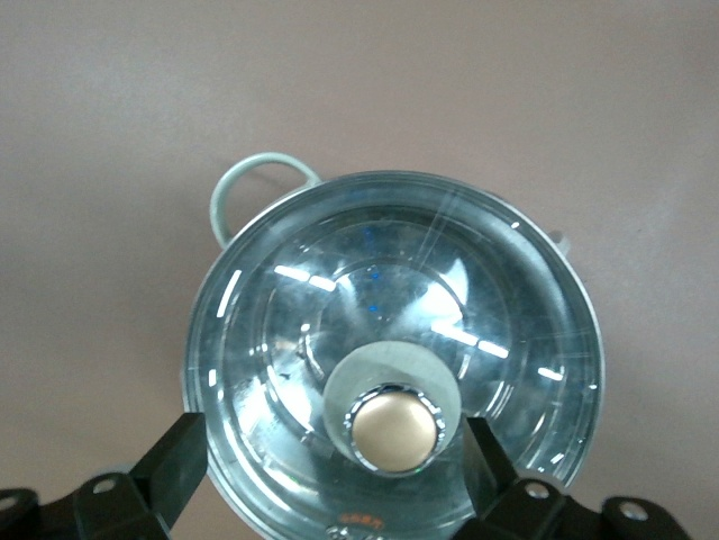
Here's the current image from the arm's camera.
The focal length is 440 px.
[request] Hey, how wide's the copper knob at (393, 430)? (Unit: millimeters)
[reply] About 37 mm.
[request] What's the distance from my viewpoint to the copper knob at (393, 430)? (Unit: millimeters)
[reply] About 190 mm.
